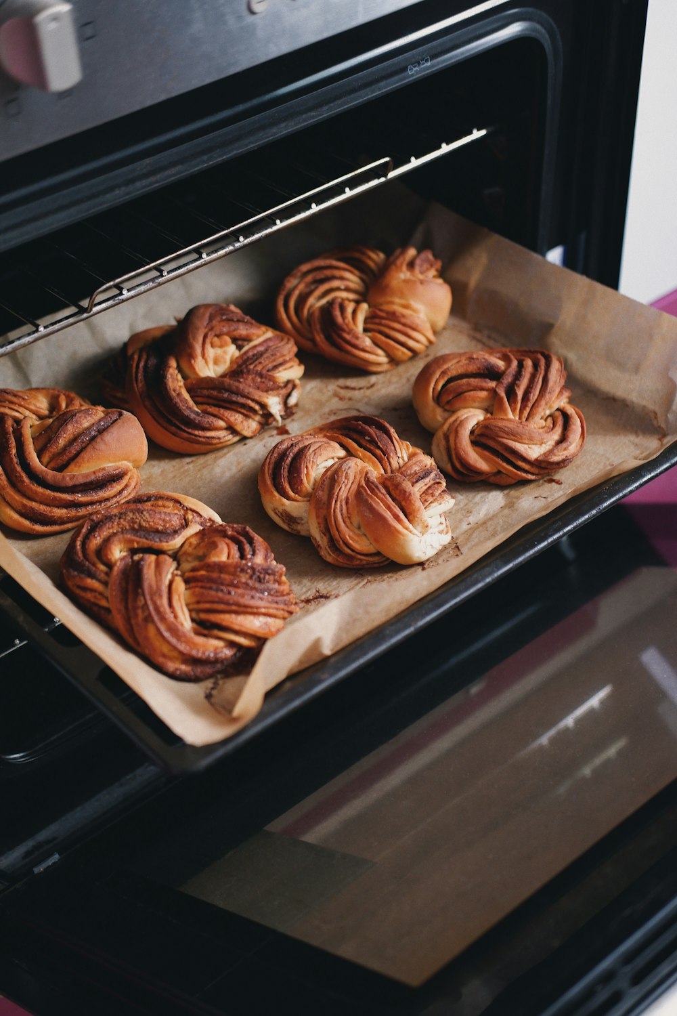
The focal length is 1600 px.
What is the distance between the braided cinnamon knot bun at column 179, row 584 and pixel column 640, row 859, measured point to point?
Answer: Around 27.3 cm.
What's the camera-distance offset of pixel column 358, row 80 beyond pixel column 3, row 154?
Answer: Around 11.7 cm.
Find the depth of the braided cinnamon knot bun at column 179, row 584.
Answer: Around 84.4 cm.
